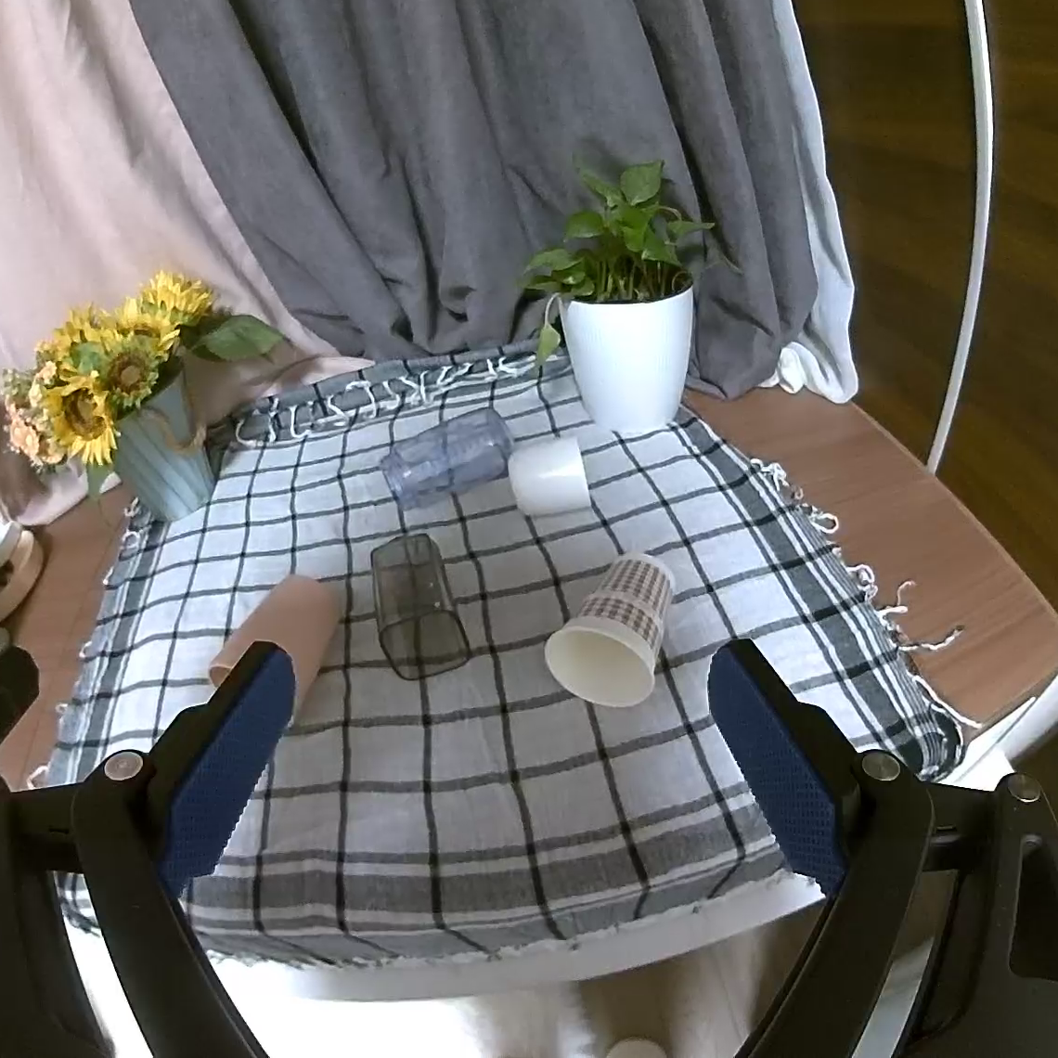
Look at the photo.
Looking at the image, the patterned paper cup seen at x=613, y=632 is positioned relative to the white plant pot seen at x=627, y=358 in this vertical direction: down.
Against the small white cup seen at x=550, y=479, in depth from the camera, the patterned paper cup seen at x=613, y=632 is closer.
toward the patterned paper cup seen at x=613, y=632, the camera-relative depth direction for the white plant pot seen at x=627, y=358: closer
